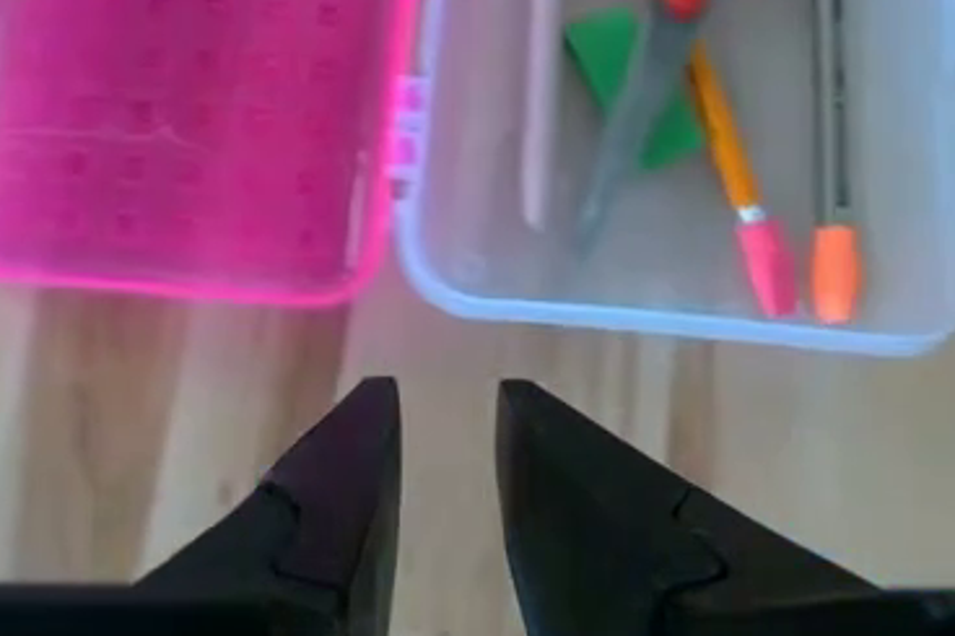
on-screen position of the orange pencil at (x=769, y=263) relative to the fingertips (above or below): above
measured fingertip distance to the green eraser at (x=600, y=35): 16.5 cm
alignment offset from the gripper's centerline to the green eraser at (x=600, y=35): right by 5.1 cm; up by 3.8 cm
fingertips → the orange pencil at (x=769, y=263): 14.7 cm
